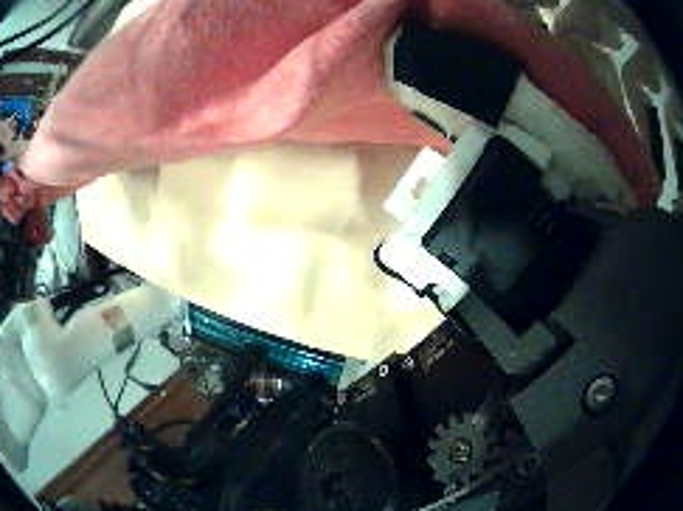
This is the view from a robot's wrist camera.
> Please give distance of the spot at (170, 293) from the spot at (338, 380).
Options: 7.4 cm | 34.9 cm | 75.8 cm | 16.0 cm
34.9 cm
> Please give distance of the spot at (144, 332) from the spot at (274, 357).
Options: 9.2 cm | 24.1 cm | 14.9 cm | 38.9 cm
24.1 cm
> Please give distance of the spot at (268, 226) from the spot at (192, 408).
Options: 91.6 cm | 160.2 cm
160.2 cm
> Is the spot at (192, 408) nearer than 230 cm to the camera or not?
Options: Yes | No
Yes
